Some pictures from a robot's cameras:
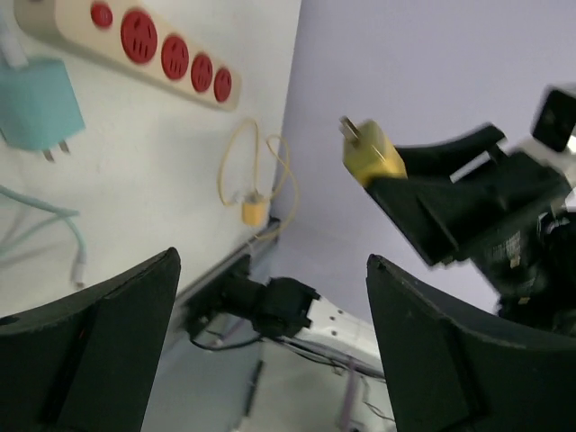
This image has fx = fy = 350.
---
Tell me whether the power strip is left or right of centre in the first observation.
Left
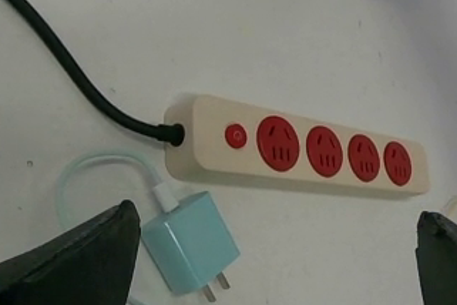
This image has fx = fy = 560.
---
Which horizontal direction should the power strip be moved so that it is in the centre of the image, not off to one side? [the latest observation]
Left
